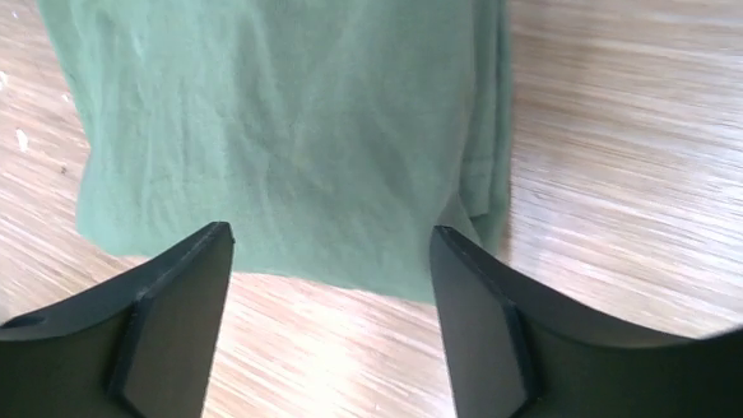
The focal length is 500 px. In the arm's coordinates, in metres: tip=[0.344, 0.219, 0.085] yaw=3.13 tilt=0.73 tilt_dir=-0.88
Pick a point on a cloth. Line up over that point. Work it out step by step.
Cloth: at (279, 40)
Going straight down, the gripper lands at: (400, 178)
Offset right in the picture ~ -0.056 m
Offset up in the picture ~ 0.050 m
Picture right, in the arm's axes = (cos(yaw), sin(yaw)) = (cos(3.13), sin(3.13)) = (-1.000, 0.012)
Picture up, in the arm's axes = (-sin(yaw), cos(yaw)) = (-0.012, -1.000)
Move = offset right * picture right + offset up * picture up = -0.056 * (-1.000, 0.012) + 0.050 * (-0.012, -1.000) = (0.055, -0.051) m
Goal = tip + move = (0.344, 0.219) + (0.055, -0.051) = (0.399, 0.168) m
Distance to move = sqrt(0.055**2 + (-0.051)**2) = 0.075 m
Lined up before moving (within 0.02 m)? 0.075 >= 0.02, so no
